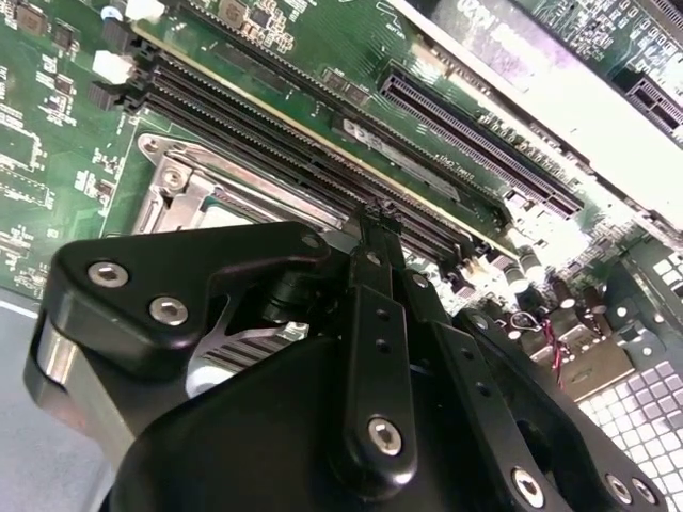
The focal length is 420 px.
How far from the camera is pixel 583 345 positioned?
0.646 ft

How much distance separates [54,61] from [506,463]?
0.563ft

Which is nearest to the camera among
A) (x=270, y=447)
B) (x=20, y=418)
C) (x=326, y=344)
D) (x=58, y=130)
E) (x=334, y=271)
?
(x=270, y=447)

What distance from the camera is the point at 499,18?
0.066 m

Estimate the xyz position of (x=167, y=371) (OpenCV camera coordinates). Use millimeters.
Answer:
(-29, 20, 70)

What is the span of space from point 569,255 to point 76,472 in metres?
0.233

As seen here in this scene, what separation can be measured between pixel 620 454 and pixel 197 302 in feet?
0.295

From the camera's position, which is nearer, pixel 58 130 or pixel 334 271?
pixel 334 271

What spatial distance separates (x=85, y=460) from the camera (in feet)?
0.601

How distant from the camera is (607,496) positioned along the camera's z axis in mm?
73

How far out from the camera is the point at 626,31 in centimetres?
12.7

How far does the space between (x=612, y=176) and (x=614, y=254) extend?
123 millimetres

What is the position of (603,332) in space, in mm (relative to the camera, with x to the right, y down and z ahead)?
(122, 36, 194)

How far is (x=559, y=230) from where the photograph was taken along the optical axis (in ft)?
0.577

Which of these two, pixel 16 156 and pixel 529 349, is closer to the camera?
pixel 16 156

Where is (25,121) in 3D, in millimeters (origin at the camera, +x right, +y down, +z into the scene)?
(-115, -49, 153)

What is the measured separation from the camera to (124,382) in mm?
68

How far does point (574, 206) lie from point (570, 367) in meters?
0.090

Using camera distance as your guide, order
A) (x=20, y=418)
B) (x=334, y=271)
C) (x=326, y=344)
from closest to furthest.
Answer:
(x=326, y=344), (x=334, y=271), (x=20, y=418)

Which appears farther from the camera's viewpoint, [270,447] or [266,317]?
[266,317]

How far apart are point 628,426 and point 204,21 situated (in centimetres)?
21.7

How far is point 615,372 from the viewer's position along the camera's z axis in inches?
7.15

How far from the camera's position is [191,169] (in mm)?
158
